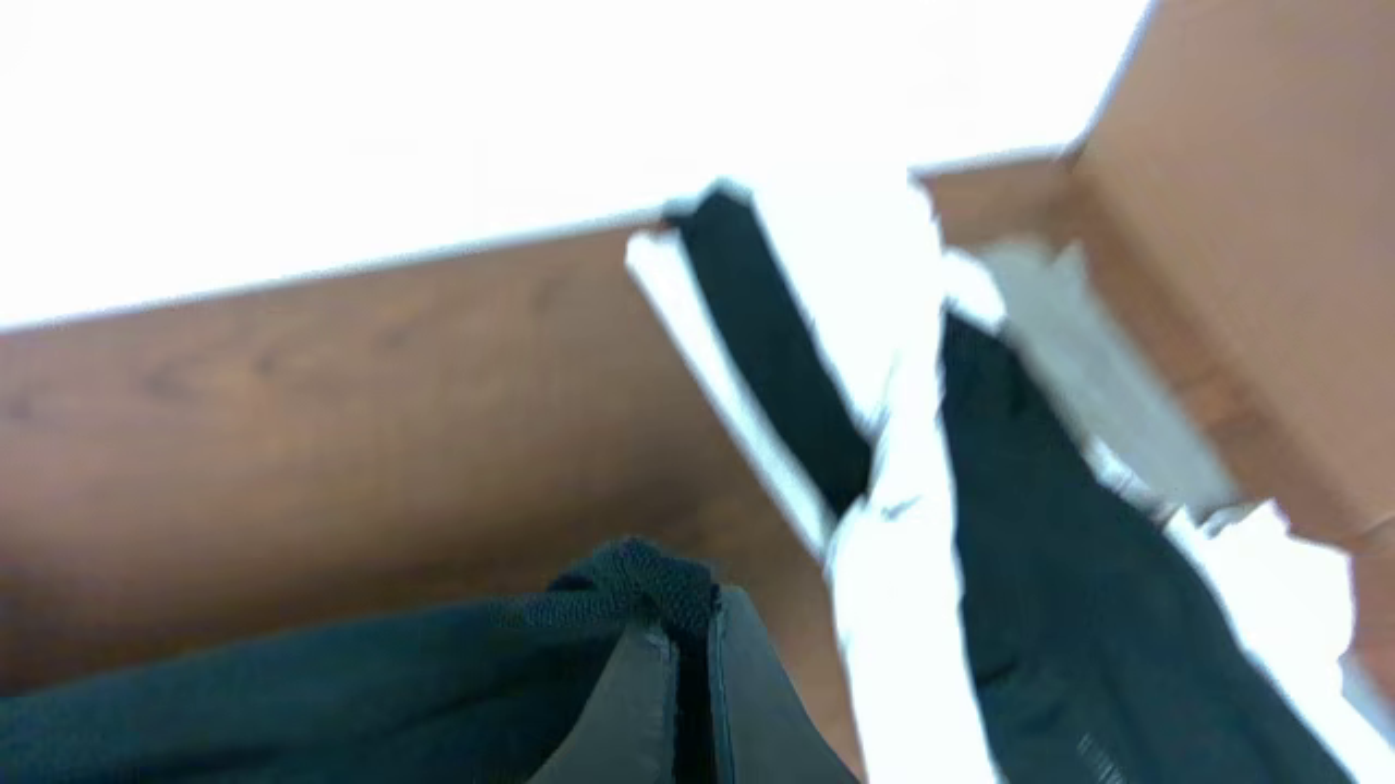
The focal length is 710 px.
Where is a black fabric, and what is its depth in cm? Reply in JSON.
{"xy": [753, 308], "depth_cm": 59.6}
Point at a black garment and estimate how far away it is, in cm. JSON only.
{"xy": [1125, 697], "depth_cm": 40.9}
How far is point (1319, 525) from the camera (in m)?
0.492
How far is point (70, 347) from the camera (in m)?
0.622
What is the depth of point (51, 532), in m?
0.524
